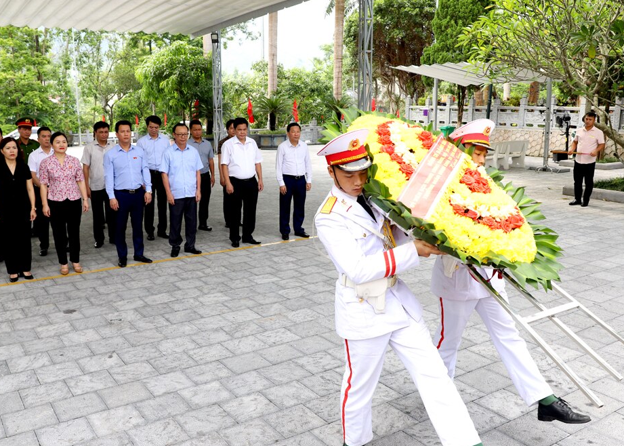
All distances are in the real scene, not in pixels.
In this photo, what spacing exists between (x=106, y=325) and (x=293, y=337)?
1695 mm

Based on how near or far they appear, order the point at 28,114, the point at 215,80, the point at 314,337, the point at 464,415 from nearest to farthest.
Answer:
1. the point at 464,415
2. the point at 314,337
3. the point at 215,80
4. the point at 28,114

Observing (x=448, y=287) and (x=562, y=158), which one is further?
(x=562, y=158)

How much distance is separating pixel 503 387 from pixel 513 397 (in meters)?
0.15

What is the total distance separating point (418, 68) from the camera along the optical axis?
1793 cm

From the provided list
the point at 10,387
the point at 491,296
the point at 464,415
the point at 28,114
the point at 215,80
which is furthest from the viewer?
the point at 28,114

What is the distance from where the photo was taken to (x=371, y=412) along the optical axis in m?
3.58

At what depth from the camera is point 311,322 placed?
5271 mm

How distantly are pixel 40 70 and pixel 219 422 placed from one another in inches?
1108

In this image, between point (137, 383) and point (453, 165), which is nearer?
point (453, 165)

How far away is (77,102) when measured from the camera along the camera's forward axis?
35998 mm

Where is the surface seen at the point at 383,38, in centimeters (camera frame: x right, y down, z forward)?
(366, -947, 3077)

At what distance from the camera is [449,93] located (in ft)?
109

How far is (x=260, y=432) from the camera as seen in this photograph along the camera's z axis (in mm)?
3521

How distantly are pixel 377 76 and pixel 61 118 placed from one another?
16.8 metres

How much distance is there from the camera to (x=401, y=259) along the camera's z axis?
276 centimetres

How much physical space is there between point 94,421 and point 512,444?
248 centimetres

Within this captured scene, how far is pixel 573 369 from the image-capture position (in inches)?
172

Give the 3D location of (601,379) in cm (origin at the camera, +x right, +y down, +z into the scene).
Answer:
(203, 110, 422)

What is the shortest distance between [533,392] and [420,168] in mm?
1523

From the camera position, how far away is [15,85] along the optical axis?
26.1m

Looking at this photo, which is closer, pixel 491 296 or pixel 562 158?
pixel 491 296

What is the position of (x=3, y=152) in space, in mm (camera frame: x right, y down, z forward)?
(-3284, -746, 6287)
